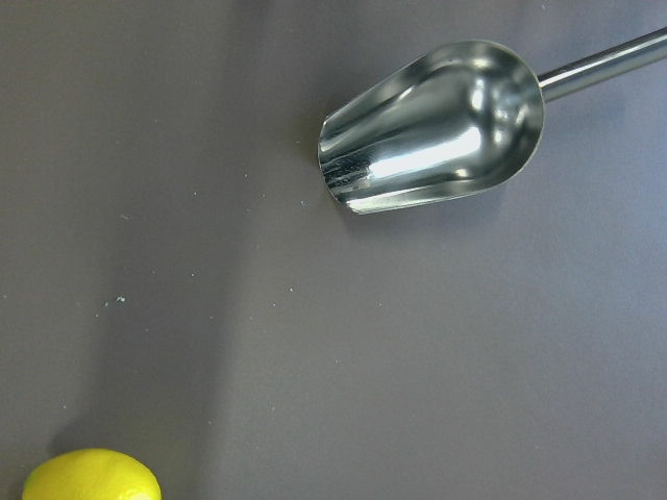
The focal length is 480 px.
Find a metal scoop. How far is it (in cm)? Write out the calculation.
Pixel: (445, 129)
Edge pixels: (460, 43), (528, 160)
Apparent size = √((528 - 460)² + (160 - 43)²) = 135 px
True size ≈ 8.8 cm
Depth = focal length · true size / apparent size = 480 · 8.8 / 135 = 31.3 cm
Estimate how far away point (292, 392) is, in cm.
35.1
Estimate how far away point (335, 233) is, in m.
0.349
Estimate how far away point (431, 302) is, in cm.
35.4
